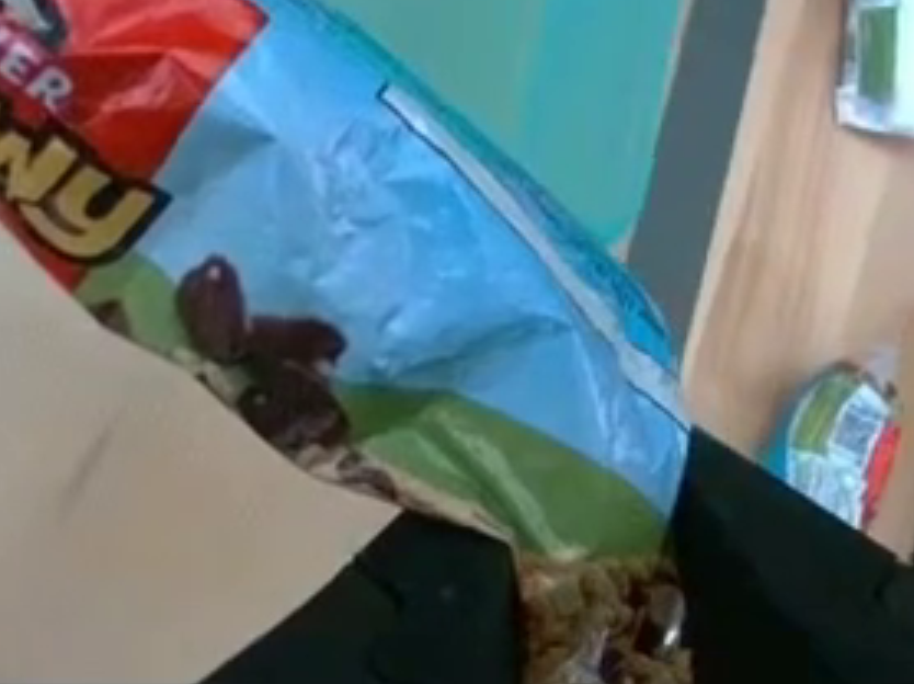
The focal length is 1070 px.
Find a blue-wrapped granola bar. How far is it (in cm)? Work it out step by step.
Pixel: (212, 179)
Endpoints: (77, 301), (359, 30)
Size in pixels = √((359 - 77)² + (301 - 30)²) = 391 px
Real size ≈ 3.4 cm
Depth = focal length · real size / size in pixels = 1070 · 3.4 / 391 = 9.3 cm
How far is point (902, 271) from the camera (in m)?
0.34
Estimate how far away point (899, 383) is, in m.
0.34
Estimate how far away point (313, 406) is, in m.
0.09
